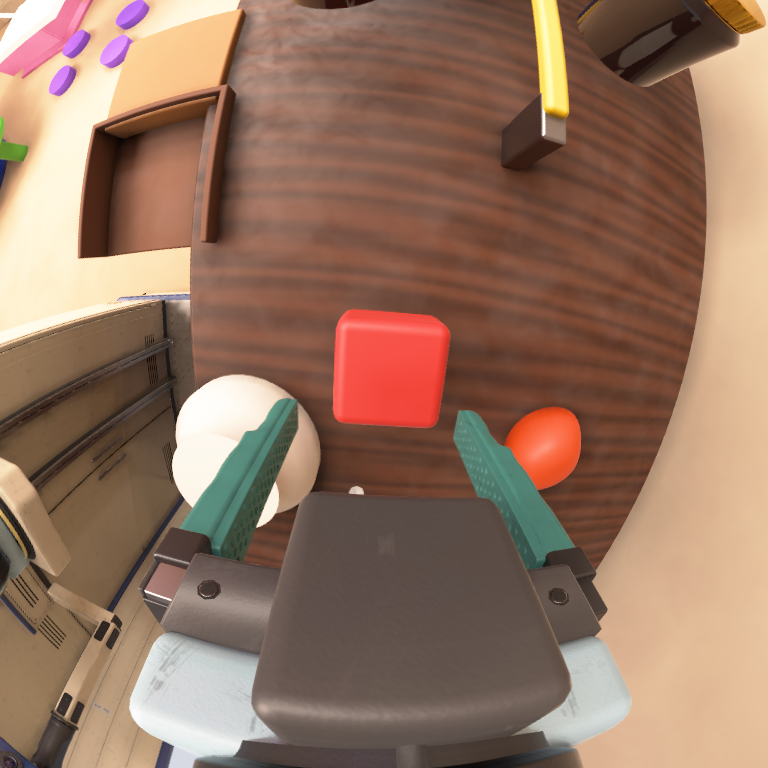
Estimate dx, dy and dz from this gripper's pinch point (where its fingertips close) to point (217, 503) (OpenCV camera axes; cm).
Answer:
(-4.4, 1.6, -8.5)

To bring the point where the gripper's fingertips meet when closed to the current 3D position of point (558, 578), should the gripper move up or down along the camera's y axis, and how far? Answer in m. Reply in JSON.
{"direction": "down", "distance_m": 0.023}

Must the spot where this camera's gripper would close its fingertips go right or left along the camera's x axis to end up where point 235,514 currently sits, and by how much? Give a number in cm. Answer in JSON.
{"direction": "left", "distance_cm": 3.8}

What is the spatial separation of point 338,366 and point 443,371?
64 millimetres

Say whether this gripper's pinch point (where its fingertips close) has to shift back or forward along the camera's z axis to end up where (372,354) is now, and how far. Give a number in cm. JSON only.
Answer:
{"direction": "forward", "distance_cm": 2.8}

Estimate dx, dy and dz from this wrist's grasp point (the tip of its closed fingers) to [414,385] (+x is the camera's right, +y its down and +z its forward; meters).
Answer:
(0.022, -0.017, 0.035)

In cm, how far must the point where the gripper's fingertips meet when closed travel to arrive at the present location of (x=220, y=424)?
14.9

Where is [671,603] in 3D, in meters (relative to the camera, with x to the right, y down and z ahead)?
(0.540, 0.412, 0.355)

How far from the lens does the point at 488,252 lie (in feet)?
0.845

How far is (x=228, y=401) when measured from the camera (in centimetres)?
25.9

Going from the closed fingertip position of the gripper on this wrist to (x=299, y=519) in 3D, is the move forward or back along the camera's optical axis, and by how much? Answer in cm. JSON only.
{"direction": "back", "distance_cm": 12.5}

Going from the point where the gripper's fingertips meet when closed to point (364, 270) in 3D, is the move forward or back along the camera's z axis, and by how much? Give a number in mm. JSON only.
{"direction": "forward", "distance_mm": 93}

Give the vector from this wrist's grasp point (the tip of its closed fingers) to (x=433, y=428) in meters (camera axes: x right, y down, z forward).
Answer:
(0.050, 0.024, 0.143)

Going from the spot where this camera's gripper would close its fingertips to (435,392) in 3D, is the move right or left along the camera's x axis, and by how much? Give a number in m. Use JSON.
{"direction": "right", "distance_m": 0.035}

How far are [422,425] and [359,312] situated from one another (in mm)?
84

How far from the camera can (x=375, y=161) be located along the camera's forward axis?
23.0 cm

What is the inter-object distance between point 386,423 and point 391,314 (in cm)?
7.1

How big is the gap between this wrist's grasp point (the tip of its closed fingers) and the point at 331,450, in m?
0.162

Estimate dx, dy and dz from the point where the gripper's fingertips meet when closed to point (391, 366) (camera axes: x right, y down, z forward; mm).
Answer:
(8, -29, 30)

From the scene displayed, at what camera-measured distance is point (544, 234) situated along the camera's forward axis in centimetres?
25.1
